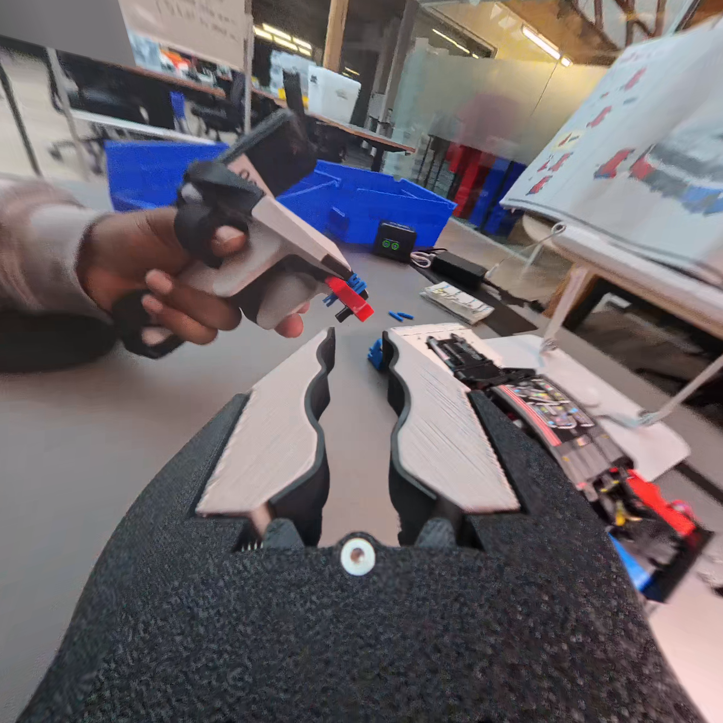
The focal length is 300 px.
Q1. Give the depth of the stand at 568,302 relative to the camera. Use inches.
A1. 14.8 in

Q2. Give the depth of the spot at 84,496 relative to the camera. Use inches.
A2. 6.9 in

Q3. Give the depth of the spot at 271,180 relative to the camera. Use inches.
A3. 9.7 in

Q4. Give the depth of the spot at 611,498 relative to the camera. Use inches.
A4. 7.7 in

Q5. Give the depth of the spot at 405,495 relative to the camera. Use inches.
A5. 2.8 in

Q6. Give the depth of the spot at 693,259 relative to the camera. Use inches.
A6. 9.2 in

